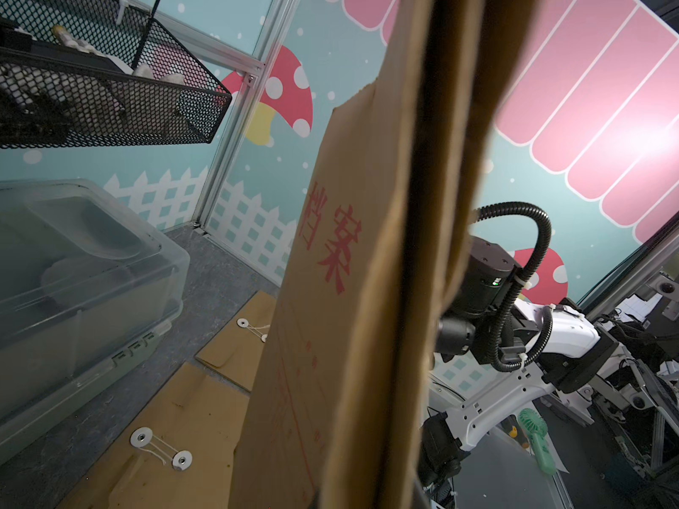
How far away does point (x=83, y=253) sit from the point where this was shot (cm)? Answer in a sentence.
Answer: In this image, the depth of point (x=83, y=253) is roughly 35.0 cm.
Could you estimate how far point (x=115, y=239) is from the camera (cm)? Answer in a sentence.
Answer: From the lens, point (x=115, y=239) is about 38.7 cm away.
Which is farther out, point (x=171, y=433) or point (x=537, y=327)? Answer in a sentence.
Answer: Of point (x=171, y=433) and point (x=537, y=327), the more distant from the viewpoint is point (x=171, y=433).
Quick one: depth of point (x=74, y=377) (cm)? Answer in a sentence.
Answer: The range from the camera to point (x=74, y=377) is 35.1 cm.
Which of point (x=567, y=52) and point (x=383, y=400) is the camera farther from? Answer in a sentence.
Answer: In terms of distance to the camera, between point (x=567, y=52) and point (x=383, y=400) the larger belongs to point (x=567, y=52).
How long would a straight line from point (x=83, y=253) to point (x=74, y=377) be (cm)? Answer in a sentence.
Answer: In the real scene, point (x=83, y=253) and point (x=74, y=377) are separated by 12.8 cm, point to point.
